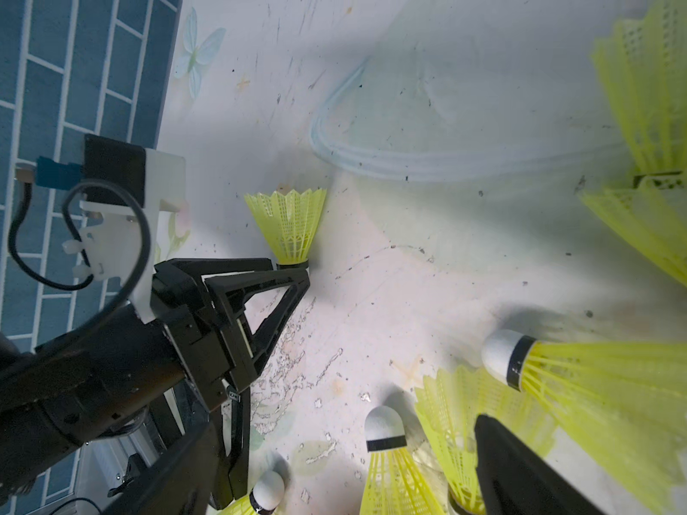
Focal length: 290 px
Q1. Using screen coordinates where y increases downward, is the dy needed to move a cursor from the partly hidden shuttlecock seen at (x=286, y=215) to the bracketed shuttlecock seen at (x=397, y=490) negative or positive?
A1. positive

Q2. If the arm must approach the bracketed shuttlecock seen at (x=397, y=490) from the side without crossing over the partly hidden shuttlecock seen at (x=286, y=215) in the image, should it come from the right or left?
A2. right

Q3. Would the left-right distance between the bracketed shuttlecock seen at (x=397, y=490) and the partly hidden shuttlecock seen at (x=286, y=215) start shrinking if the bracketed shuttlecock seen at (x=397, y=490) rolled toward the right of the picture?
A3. no

